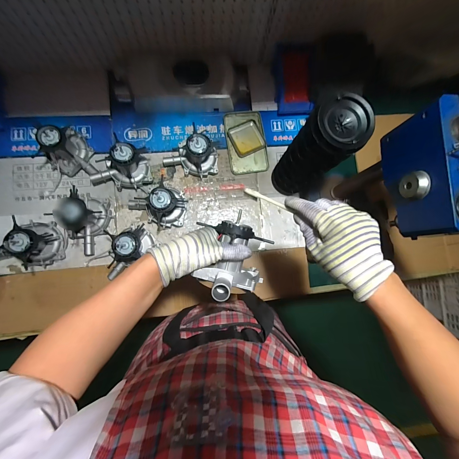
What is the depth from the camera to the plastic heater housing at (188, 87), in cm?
64.4
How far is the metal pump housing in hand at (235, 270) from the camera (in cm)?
34.6
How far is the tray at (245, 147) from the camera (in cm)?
70.7
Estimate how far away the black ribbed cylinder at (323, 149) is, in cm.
54.2
